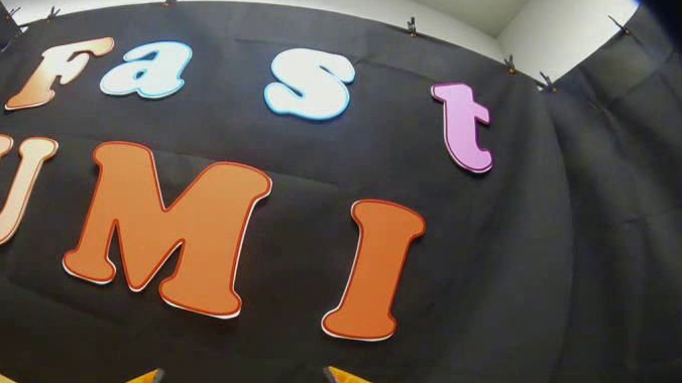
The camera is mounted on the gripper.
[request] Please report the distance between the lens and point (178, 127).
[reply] The distance between the lens and point (178, 127) is 57.5 cm.
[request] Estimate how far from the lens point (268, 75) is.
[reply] Along the camera's viewing axis, point (268, 75) is 69.5 cm out.
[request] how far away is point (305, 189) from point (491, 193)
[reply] The Euclidean distance from point (491, 193) to point (305, 189) measures 49.1 cm.
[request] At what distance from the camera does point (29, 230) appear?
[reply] From the viewpoint of this photo, point (29, 230) is 40.3 cm away.
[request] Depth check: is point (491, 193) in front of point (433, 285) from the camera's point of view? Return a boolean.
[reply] False
